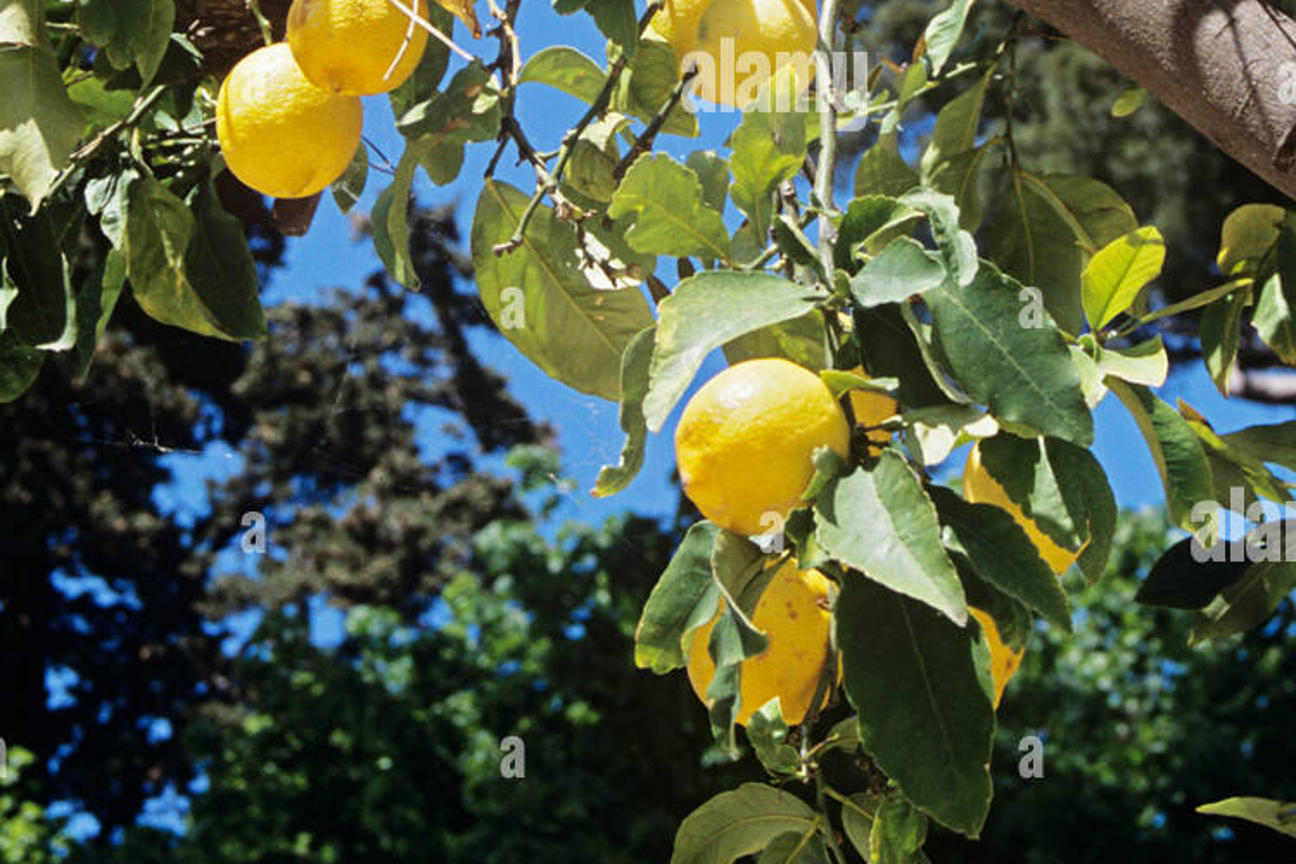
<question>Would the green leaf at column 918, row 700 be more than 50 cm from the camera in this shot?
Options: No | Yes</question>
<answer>Yes</answer>
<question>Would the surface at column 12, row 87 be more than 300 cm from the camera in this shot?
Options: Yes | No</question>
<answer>No</answer>
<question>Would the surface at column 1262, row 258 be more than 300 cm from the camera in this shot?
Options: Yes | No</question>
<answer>No</answer>
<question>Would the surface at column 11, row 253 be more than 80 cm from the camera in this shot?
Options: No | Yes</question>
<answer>Yes</answer>
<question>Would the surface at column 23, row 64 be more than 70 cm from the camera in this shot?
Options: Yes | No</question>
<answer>Yes</answer>
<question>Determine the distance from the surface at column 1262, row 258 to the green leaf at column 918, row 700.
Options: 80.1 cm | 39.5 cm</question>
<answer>80.1 cm</answer>
